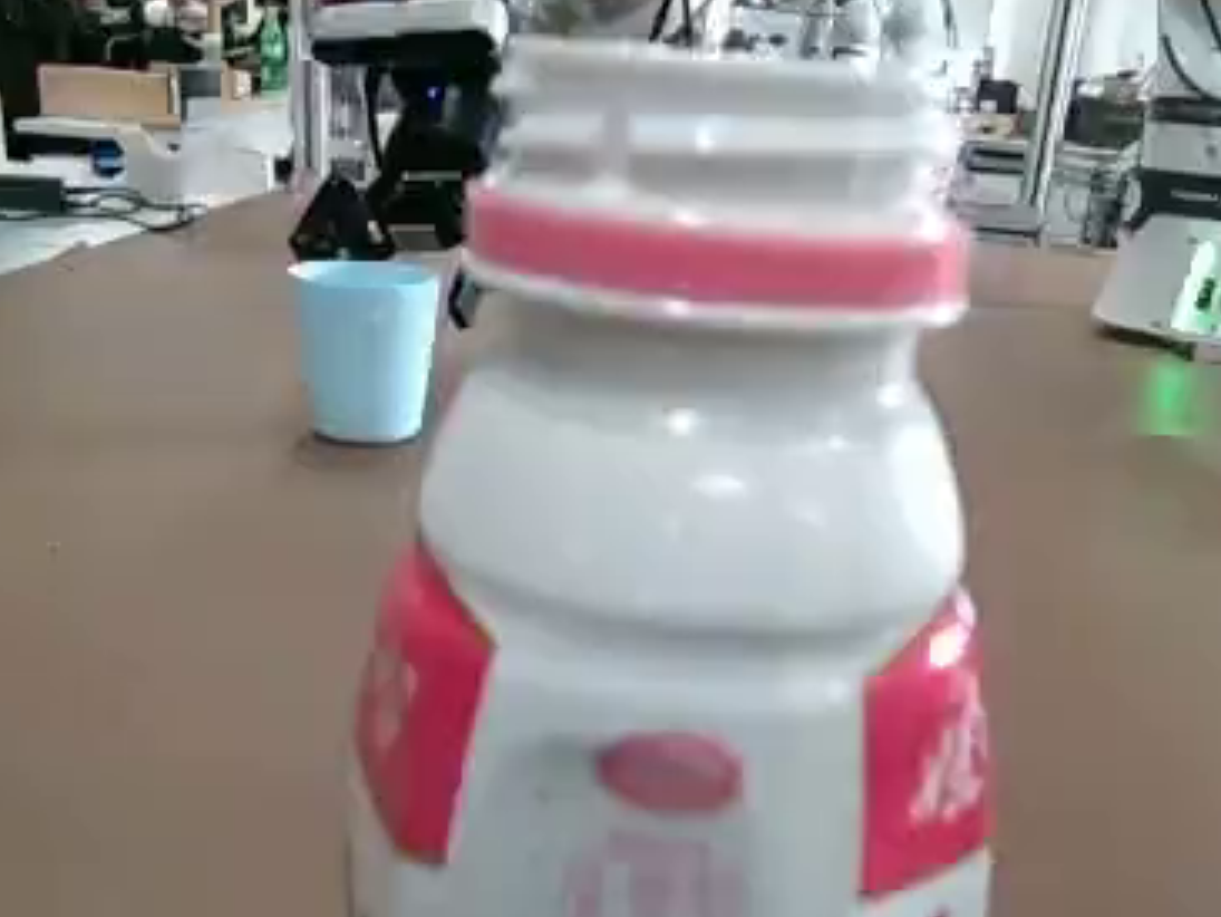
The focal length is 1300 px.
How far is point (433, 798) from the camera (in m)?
0.101
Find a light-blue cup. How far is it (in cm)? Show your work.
Pixel: (366, 312)
Edges: (302, 353), (429, 353)
Size in pixels = 429 - 302 = 127 px
Physical size ≈ 6.3 cm
Distance = focal length × physical size / size in pixels = 1300 × 6.3 / 127 = 64.5 cm
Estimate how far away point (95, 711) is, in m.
0.391
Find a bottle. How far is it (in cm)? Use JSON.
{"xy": [670, 794], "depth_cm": 9.6}
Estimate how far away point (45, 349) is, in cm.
79.3
